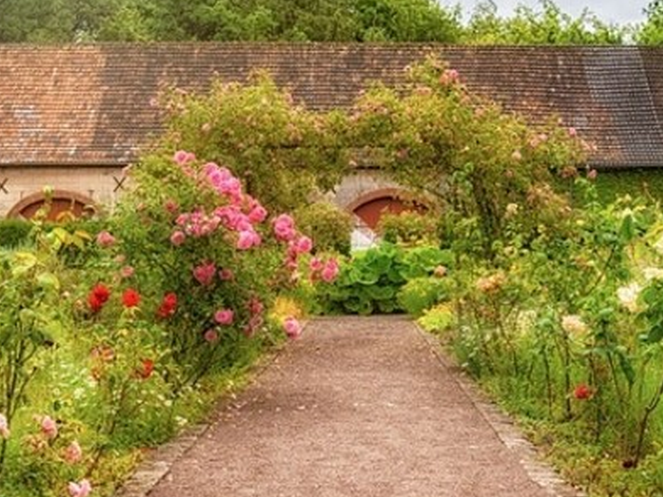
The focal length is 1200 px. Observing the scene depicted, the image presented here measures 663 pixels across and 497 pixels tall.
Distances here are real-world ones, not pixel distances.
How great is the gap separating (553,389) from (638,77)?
22.5m

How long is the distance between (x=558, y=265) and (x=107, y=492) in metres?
4.50

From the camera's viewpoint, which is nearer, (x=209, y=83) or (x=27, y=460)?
(x=27, y=460)

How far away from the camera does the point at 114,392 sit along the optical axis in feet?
26.6

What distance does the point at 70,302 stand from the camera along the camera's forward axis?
10.4 m

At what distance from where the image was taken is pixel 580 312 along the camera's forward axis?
7820 millimetres

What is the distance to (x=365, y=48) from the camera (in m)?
30.9

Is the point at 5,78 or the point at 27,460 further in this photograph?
the point at 5,78

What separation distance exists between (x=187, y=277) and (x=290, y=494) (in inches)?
138

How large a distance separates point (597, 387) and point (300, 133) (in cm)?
884

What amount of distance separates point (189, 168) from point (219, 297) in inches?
44.9

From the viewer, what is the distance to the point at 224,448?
315 inches

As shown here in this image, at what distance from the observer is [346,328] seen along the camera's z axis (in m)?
17.0

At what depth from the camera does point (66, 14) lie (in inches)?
1879

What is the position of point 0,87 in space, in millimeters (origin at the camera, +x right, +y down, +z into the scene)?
(-8243, -4016, 30071)

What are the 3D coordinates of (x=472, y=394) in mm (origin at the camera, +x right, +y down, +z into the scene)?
(1229, 1273, 10406)

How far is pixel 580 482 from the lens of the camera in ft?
22.3

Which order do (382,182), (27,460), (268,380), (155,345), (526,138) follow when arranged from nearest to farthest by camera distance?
(27,460), (155,345), (268,380), (526,138), (382,182)

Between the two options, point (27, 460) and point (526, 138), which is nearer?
point (27, 460)

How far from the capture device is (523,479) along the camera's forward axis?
7042 mm

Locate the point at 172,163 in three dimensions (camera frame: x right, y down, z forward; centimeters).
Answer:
(-147, -78, 1108)

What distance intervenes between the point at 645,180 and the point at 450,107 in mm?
13791

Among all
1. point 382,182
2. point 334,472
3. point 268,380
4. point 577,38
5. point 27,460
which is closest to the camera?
point 27,460
